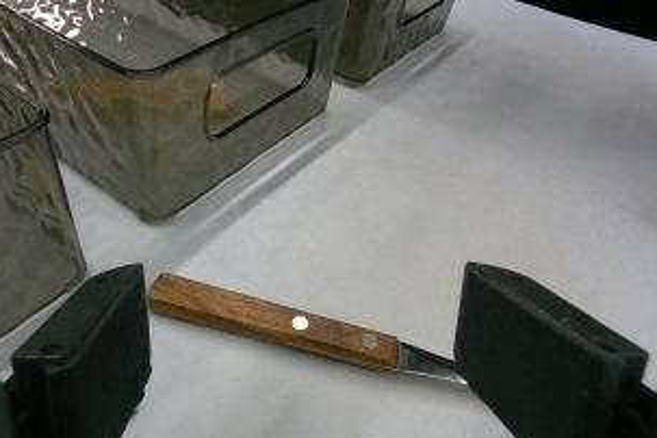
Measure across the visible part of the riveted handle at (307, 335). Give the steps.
Physical span ≈ 1.4 cm
Edges: (304, 350), (313, 315)
Apparent span = sqrt((313 - 304)^2 + (350 - 315)^2) = 36 px
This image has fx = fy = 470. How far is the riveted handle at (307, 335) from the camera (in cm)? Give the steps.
Depth = focal length * physical span / apparent span = 470 * 1.4 / 36 = 18.3 cm
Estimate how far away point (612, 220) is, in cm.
25.7
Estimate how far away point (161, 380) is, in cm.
17.3
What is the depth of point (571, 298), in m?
0.217
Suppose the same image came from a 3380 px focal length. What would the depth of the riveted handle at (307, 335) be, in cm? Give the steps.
Depth = focal length * physical span / apparent span = 3380 * 1.4 / 36 = 131.4 cm
